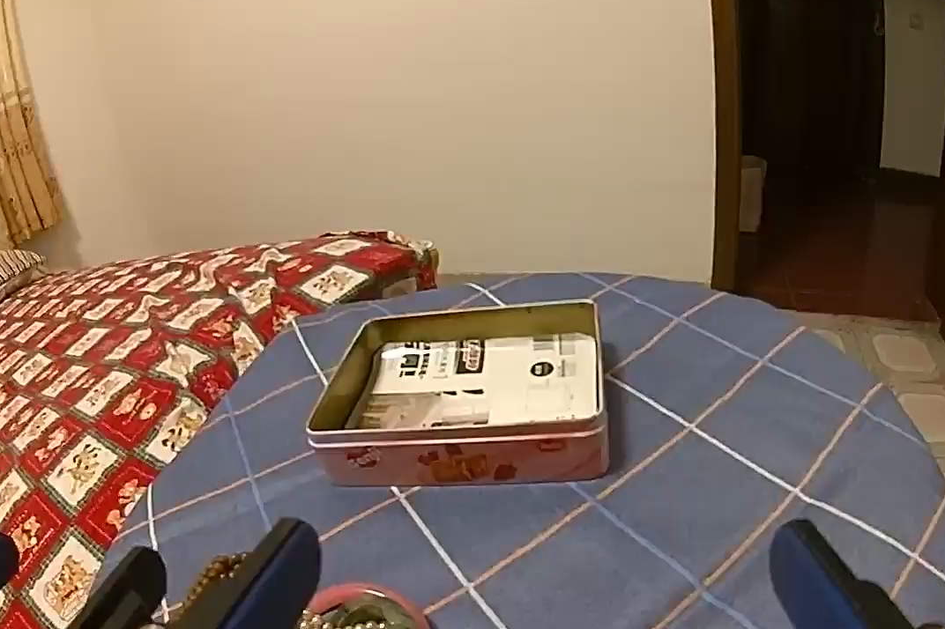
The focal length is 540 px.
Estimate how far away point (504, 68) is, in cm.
130.2
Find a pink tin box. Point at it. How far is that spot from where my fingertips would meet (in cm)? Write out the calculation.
Where the fingertips would meet: pixel (545, 519), depth ≈ 12.9 cm
Pink tin box: pixel (534, 451), depth ≈ 32.0 cm
Ahead = object depth - fingertip depth = 32.0 - 12.9 = 19.1 cm
Right of the fingertips ≈ -0.5 cm
Down from the fingertips ≈ 1.2 cm
Straight-line distance = √(ahead² + right² + down²) = √(19.1² + (-0.5)² + 1.2²) = 19.1 cm
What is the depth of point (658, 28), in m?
1.154
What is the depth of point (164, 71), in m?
1.444
